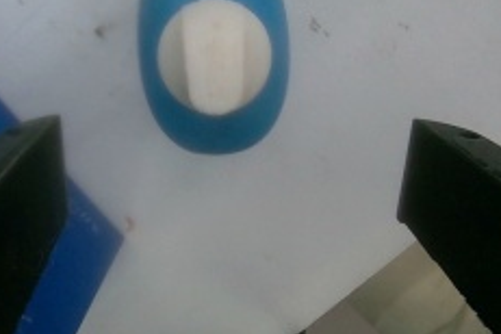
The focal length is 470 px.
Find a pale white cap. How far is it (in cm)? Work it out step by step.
Position in the image: (213, 48)
Endpoints: (159, 56), (270, 56)
Apparent size = 270 - 159 = 111 px
True size ≈ 3.1 cm
Distance from the camera = focal length * true size / apparent size = 470 * 3.1 / 111 = 13.1 cm
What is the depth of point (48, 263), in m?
0.244
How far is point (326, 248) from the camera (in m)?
0.335
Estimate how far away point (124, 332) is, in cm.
35.0
